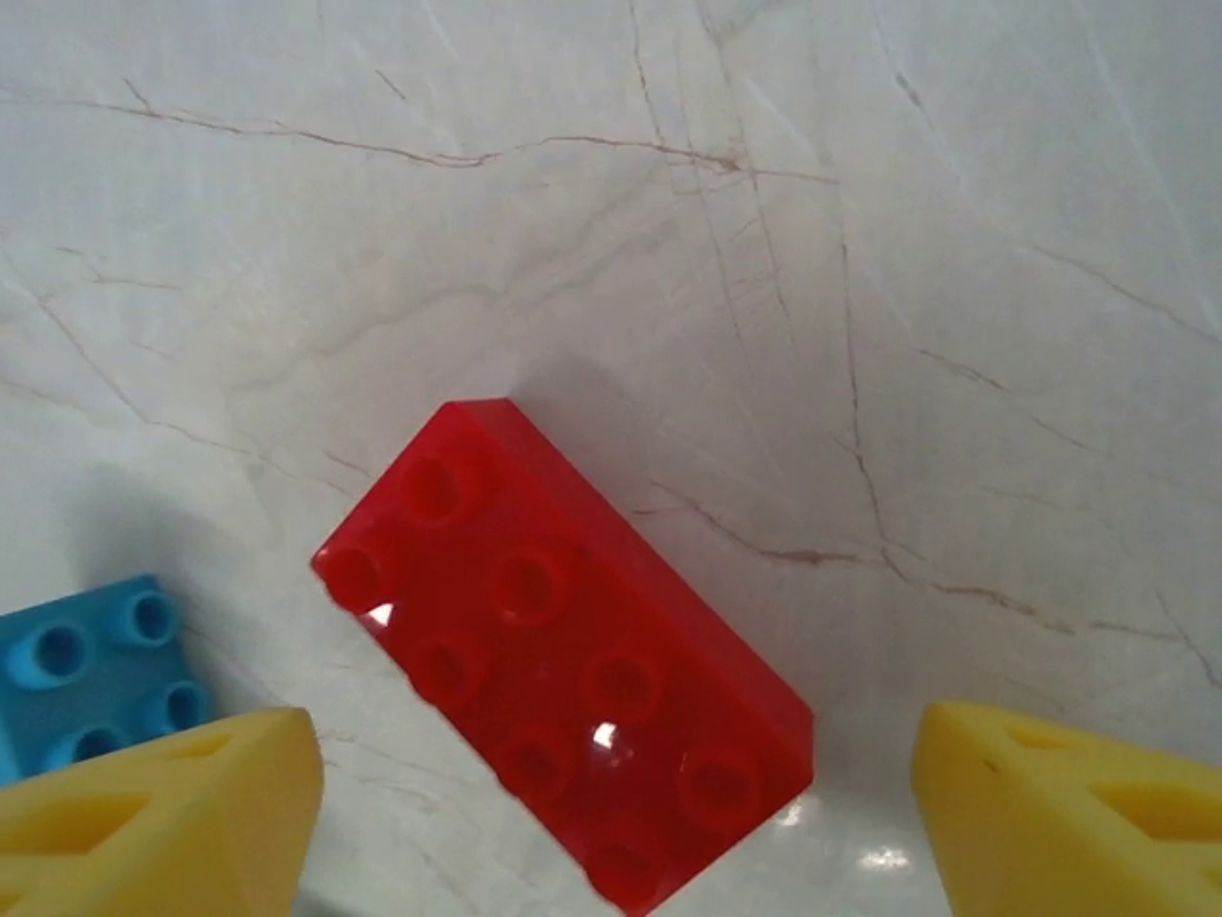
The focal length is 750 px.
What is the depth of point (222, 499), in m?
0.127
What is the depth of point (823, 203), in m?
0.097
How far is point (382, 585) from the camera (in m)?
0.093
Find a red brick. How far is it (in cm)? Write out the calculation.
Position in the image: (564, 677)
Endpoints: (395, 460), (739, 840)
Apparent span = sqrt((739 - 395)^2 + (840 - 460)^2) = 513 px
Physical span ≈ 6.0 cm
Distance = focal length * physical span / apparent span = 750 * 6.0 / 513 = 8.8 cm
